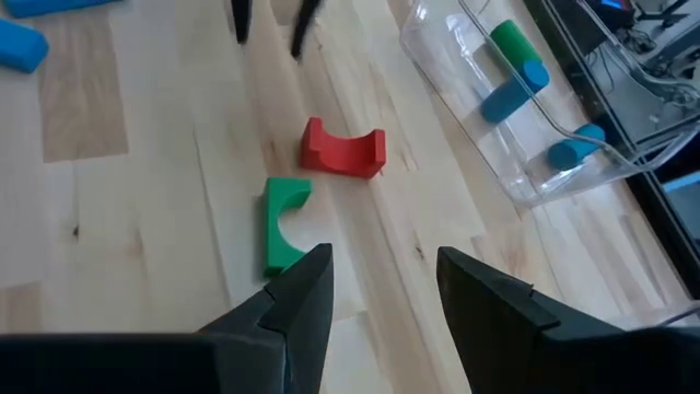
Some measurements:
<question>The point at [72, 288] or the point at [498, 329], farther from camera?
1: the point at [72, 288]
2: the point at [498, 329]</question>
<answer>1</answer>
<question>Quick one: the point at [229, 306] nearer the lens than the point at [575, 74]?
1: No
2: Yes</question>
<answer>2</answer>
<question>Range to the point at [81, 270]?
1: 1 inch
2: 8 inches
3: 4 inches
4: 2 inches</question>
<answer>2</answer>
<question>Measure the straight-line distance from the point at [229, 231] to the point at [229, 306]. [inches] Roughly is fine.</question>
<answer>2 inches</answer>
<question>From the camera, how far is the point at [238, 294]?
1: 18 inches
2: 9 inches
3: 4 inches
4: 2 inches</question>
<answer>2</answer>
